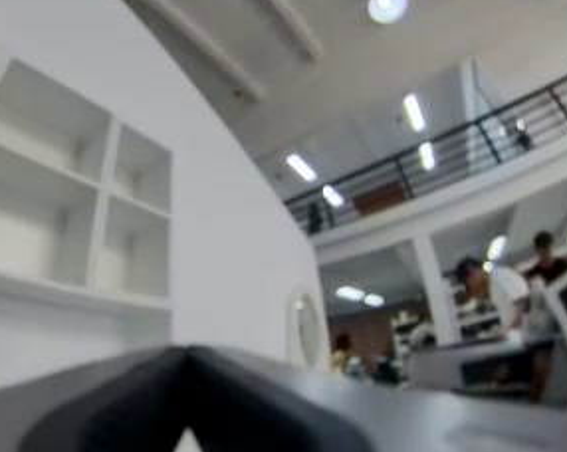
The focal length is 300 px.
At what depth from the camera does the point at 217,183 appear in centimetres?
177.0

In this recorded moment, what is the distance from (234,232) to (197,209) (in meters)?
0.334

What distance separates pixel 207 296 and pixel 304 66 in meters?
5.756

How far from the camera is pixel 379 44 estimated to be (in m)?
5.298

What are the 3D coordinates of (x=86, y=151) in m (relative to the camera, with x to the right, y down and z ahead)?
(-0.691, -0.267, 0.882)

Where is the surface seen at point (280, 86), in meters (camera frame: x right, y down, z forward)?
(0.050, -2.963, 6.098)

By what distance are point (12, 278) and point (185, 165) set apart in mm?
1153

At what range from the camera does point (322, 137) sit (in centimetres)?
616.4

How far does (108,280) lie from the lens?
91.2 cm

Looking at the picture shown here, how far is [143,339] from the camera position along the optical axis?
2.855ft

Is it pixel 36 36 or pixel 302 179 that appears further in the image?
pixel 302 179

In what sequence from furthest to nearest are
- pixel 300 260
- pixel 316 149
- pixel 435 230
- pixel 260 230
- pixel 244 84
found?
pixel 316 149
pixel 244 84
pixel 435 230
pixel 300 260
pixel 260 230

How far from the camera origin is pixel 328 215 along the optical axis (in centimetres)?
567.0

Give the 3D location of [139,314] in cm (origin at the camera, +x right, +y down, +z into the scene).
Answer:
(-45.7, 30.4, 89.1)

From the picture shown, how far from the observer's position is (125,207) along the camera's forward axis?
0.850m

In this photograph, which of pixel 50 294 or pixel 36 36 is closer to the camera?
pixel 50 294

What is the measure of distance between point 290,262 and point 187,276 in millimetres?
1195

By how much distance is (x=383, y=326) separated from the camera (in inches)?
283.88

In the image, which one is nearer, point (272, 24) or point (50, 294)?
point (50, 294)

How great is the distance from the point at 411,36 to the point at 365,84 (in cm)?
126.5

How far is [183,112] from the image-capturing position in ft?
5.525

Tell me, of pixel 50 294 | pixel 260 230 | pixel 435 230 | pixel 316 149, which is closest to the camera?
pixel 50 294

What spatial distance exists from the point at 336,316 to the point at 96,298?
301.81 inches
